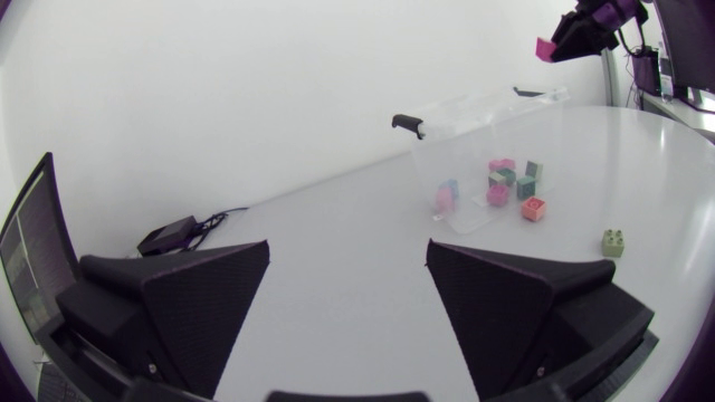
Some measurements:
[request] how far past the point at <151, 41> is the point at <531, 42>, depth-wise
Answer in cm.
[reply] 11.7 centimetres
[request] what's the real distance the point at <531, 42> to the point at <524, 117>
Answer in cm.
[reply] 75.3 centimetres
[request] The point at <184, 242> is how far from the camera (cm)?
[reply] 64.8 centimetres
